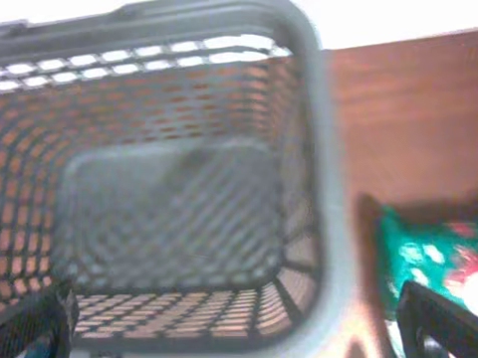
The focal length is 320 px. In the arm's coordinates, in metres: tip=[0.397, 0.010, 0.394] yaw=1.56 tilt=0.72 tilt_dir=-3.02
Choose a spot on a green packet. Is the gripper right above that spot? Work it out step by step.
Green packet: at (461, 268)
Going straight down, the gripper lands at: (270, 277)
Offset right in the image ≈ 0.227 m
Offset up in the image ≈ 0.010 m
Image right, in the arm's axes = (cos(yaw), sin(yaw)) = (cos(1.56), sin(1.56)) = (0.011, 1.000)
Image up, in the arm's axes = (-sin(yaw), cos(yaw)) = (-1.000, 0.011)
Move = offset right · image right + offset up · image up = 0.227 · (0.011, 1.000) + 0.010 · (-1.000, 0.011) = (-0.008, 0.227) m
Target = tip + move = (0.397, 0.010) + (-0.008, 0.227) = (0.389, 0.237) m
Length of the move = √((-0.008)² + 0.227²) = 0.227 m
Lined up (within 0.02 m)? 0.227 ≥ 0.02, so no
